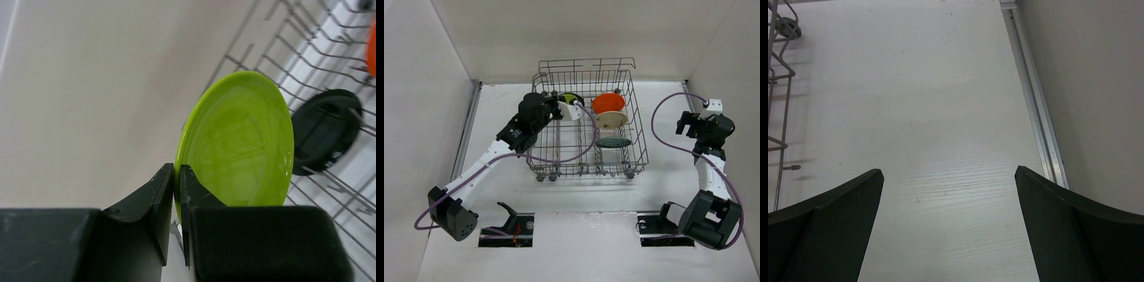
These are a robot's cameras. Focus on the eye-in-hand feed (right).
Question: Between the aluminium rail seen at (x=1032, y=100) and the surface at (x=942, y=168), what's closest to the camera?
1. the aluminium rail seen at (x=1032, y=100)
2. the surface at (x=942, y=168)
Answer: 2.

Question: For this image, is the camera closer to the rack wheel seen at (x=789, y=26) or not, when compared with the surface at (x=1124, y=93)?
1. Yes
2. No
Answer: 2.

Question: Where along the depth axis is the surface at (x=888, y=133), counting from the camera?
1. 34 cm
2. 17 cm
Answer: 1.

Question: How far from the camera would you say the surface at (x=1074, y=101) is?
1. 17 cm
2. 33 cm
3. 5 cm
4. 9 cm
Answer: 2.

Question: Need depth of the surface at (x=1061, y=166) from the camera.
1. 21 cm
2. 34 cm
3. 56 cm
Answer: 2.

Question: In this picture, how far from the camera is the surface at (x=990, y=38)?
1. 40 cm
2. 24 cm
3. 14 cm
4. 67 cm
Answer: 1.

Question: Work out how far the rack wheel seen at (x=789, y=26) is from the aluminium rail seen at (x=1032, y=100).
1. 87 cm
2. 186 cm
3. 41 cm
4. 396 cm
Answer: 3.

